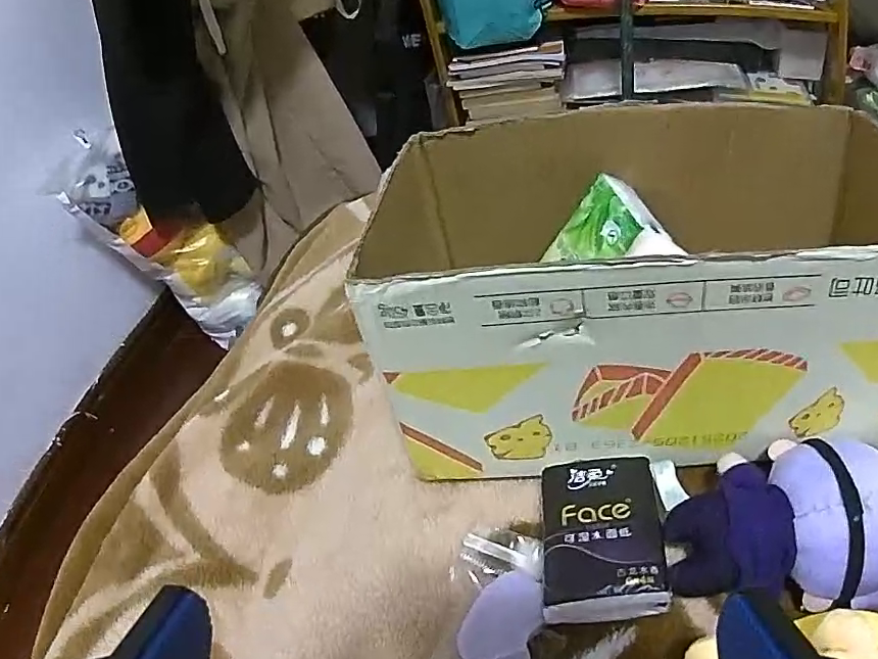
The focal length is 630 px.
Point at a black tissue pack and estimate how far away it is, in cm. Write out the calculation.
Position in the image: (601, 515)
Edges: (543, 544), (661, 536)
Apparent size = sqrt((661 - 543)^2 + (544 - 536)^2) = 118 px
Physical size: about 4.5 cm
Distance = focal length * physical size / apparent size = 630 * 4.5 / 118 = 24.0 cm
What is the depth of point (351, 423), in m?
0.347
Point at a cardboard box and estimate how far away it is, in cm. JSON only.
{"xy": [822, 302], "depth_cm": 19.3}
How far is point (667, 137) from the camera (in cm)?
29.4
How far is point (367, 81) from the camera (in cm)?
101.9
